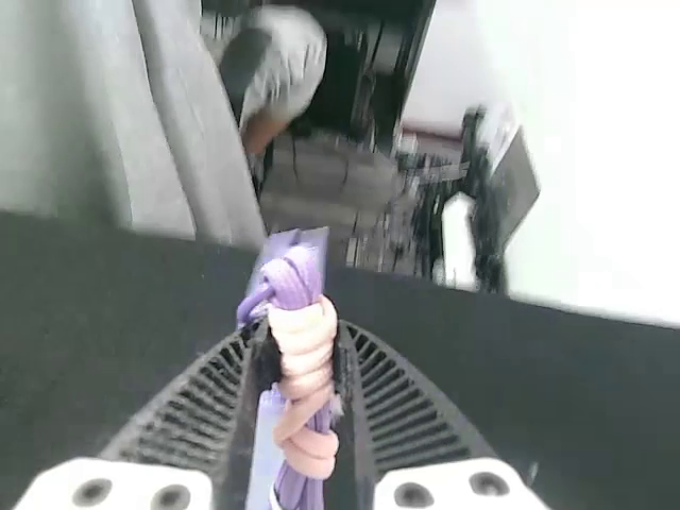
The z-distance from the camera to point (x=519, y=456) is 36.3 centimetres.
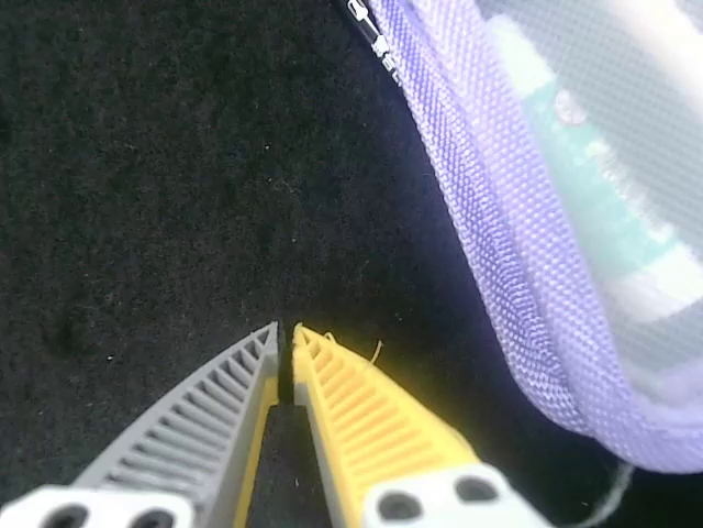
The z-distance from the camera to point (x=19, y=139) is 14.5 centimetres.
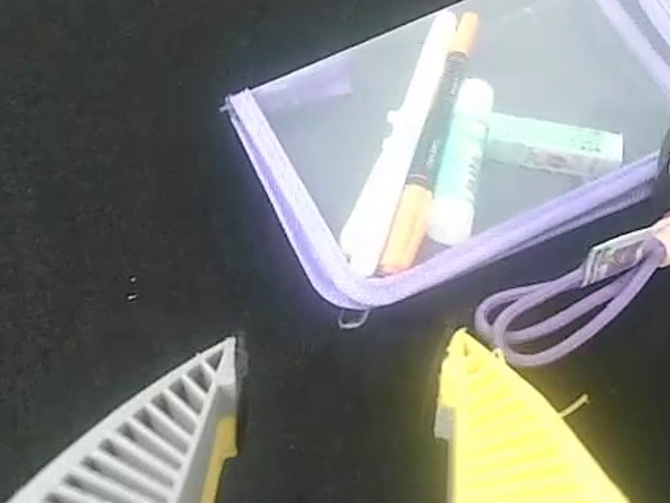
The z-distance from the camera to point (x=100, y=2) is 38.5 centimetres.
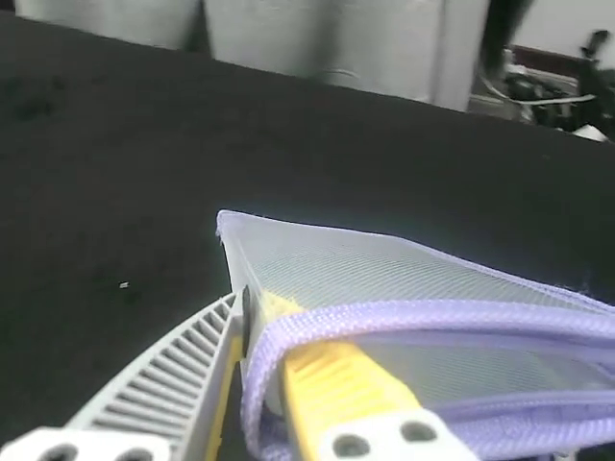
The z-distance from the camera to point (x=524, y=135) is 37.0 centimetres.
